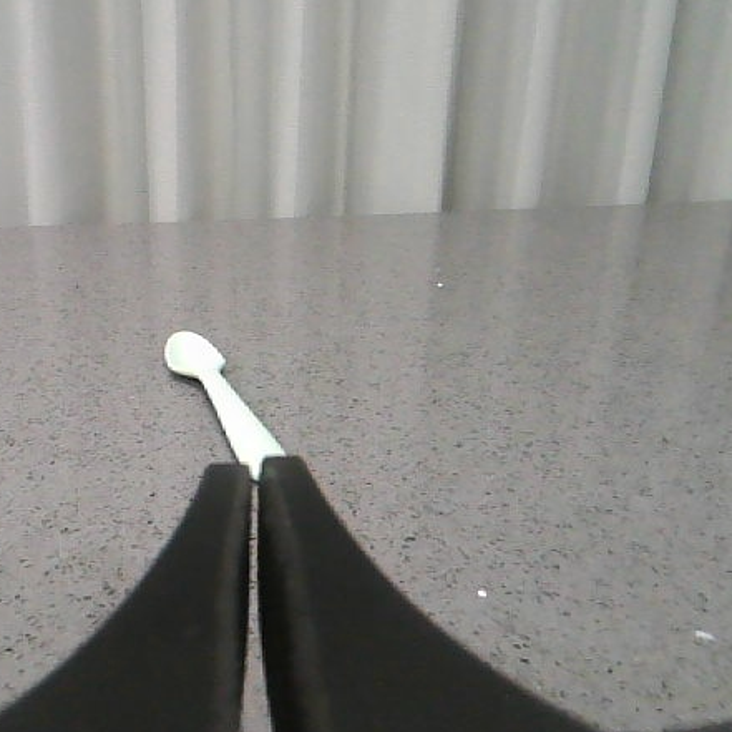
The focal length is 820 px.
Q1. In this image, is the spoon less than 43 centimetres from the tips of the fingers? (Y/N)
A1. Y

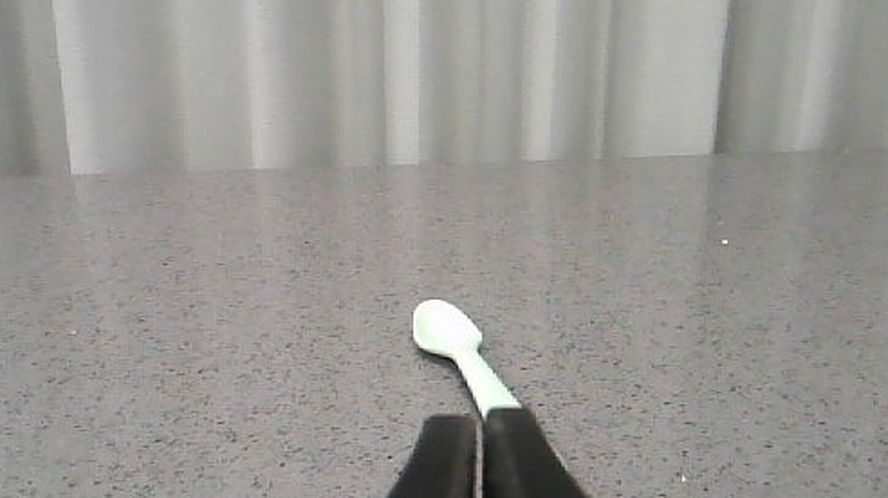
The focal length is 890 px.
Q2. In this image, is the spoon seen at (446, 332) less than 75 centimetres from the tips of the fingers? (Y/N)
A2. Y

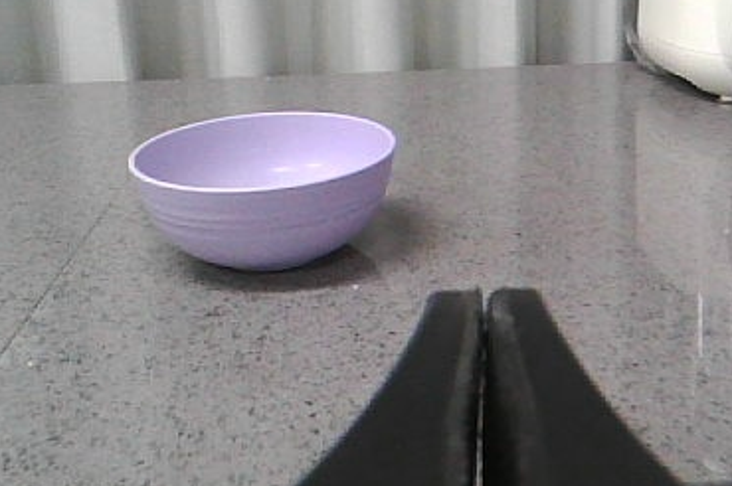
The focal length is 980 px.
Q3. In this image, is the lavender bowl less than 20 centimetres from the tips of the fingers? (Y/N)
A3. N

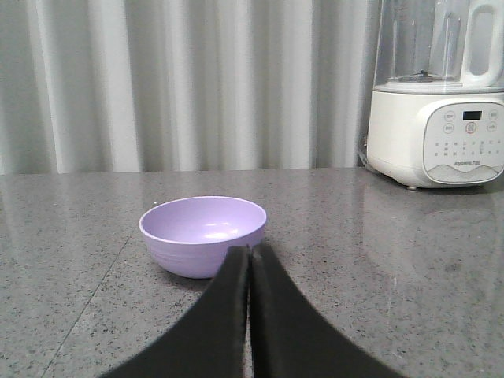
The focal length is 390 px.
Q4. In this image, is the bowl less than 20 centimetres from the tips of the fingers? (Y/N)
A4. N

